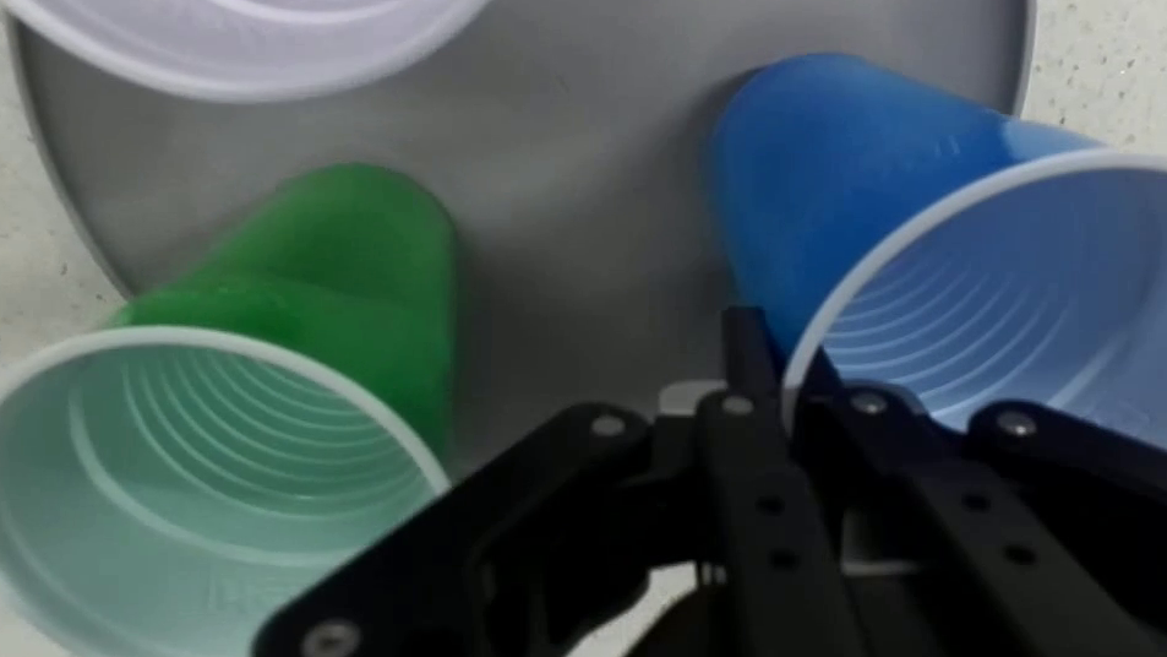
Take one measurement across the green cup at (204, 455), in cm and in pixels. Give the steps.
True span ≈ 13.5 cm
Edges: (42, 628), (440, 205)
Span in pixels = √((440 − 42)² + (628 − 205)²) = 581 px
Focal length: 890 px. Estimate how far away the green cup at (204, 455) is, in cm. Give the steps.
Depth = focal length × true span ÷ span in pixels = 890 × 13.5 ÷ 581 = 20.7 cm
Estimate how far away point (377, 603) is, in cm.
8.9
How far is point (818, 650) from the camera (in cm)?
7.5
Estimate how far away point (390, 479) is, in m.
0.226
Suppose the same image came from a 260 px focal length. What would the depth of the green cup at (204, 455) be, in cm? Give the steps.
Depth = focal length × true span ÷ span in pixels = 260 × 13.5 ÷ 581 = 6.0 cm
